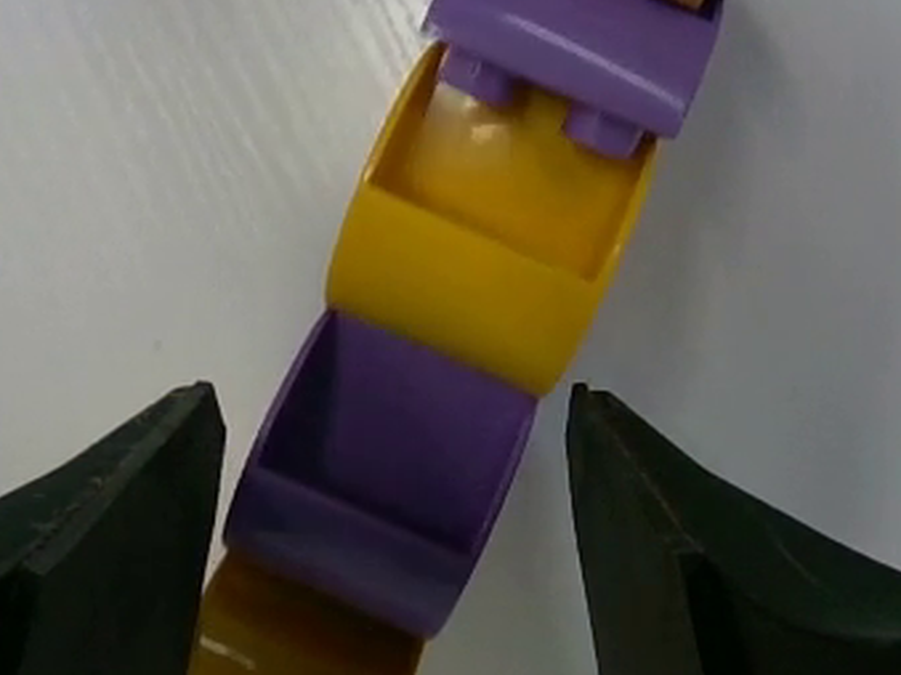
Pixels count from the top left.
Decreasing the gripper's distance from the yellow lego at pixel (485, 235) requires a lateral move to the right.
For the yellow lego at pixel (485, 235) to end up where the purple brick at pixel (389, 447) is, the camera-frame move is 0.5in to the left, 1.1in down and 0.3in forward.
